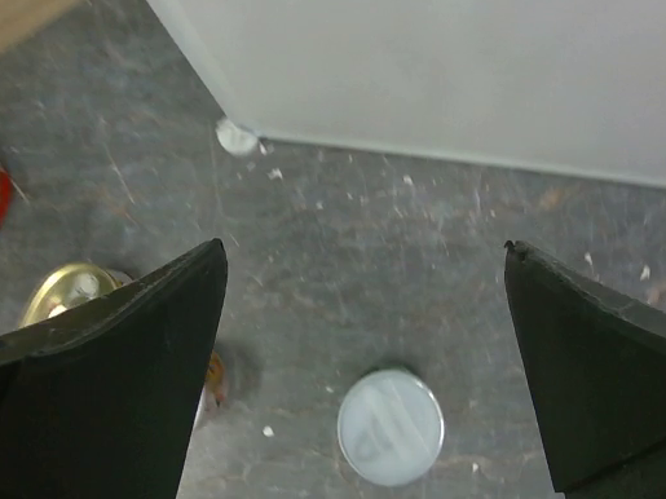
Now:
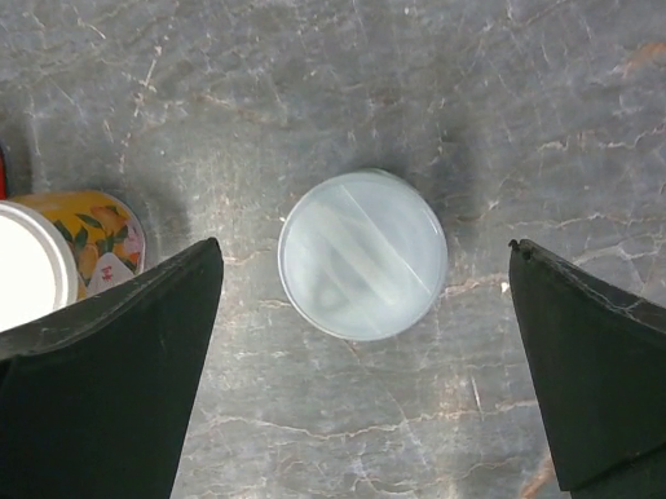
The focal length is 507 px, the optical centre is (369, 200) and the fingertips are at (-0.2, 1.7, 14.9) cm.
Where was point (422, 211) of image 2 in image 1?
[431, 401]
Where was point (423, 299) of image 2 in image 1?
[426, 460]
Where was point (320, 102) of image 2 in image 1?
[368, 313]
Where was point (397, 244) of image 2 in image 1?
[415, 420]
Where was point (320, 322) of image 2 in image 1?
[358, 466]
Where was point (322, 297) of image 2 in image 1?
[361, 450]
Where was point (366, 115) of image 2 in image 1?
[397, 327]
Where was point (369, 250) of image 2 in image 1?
[397, 422]
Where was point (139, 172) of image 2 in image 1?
[236, 338]
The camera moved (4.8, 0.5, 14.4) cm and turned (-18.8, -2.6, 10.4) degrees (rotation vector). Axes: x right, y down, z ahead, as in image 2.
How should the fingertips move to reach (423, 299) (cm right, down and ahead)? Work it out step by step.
Match in image 1: (426, 460)
Lens distortion: small
With the camera's turn undone = (426, 460) rotated by (18.8, 2.6, -10.4) degrees = (470, 262)
Parallax in x = 470 − 423 = 47 px
Pixels from centre = 470 − 369 = 101 px
Depth = (focal length × move right − pixels from centre × move ahead) ÷ parallax = (507 × 4.8 − 101 × 14.4) ÷ 47 = (2433.6 − 1454.4) ÷ 47 = 979.2 ÷ 47 = 20.8 cm
Right of the camera = (x − centre x) × depth ÷ focal length = (423 − 369) × 20.8 ÷ 507 = 2.2 cm
Down from the camera = (y − centre y) × depth ÷ focal length = (299 − 200) × 20.8 ÷ 507 = 4.1 cm
Offset = (right, down, depth) − fingertips = (2.2, 4.1, 20.8) − (-0.2, 1.7, 14.9) = (2.4, 2.4, 5.9) cm
Between the fingers? no
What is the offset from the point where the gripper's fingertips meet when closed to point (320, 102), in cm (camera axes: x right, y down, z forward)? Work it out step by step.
Match in image 1: (368, 313)
Lens distortion: small
With the camera's turn undone = (368, 313) rotated by (18.8, 2.6, -10.4) degrees = (396, 142)
Parallax in x = 396 − 320 = 76 px
Pixels from centre = 396 − 369 = 27 px
Depth = (focal length × move right − pixels from centre × move ahead) ÷ parallax = (507 × 4.8 − 27 × 14.4) ÷ 76 = (2433.6 − 388.8) ÷ 76 = 2044.8 ÷ 76 = 26.9 cm
Right of the camera = (x − centre x) × depth ÷ focal length = (320 − 369) × 26.9 ÷ 507 = -2.6 cm
Down from the camera = (y − centre y) × depth ÷ focal length = (102 − 200) × 26.9 ÷ 507 = -5.2 cm
Offset = (right, down, depth) − fingertips = (-2.6, -5.2, 26.9) − (-0.2, 1.7, 14.9) = (-2.4, -6.9, 12.0) cm
Between the fingers? no
